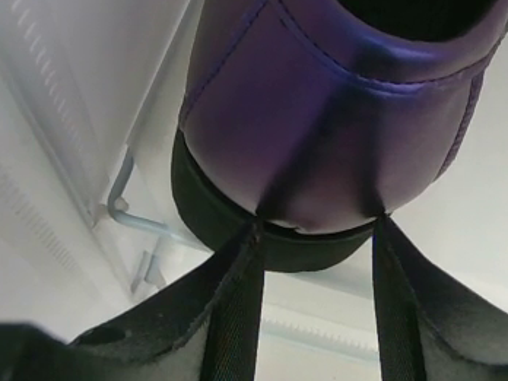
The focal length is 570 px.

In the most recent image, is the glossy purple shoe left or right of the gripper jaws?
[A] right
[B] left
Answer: A
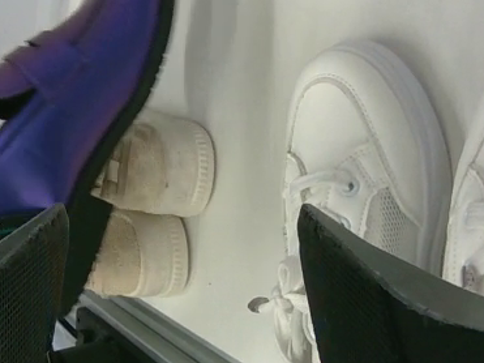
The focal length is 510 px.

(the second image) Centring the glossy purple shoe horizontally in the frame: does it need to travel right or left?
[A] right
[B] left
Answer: A
